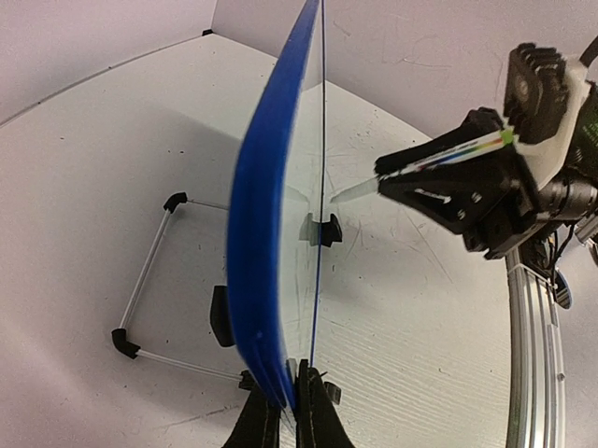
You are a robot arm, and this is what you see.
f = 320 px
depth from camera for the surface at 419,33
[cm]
51.7

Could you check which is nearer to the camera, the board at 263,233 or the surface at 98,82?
board at 263,233

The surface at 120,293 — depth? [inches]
8.9

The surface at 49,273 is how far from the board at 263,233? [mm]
262

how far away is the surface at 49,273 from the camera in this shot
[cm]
21.2

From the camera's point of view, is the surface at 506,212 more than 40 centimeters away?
Nope.

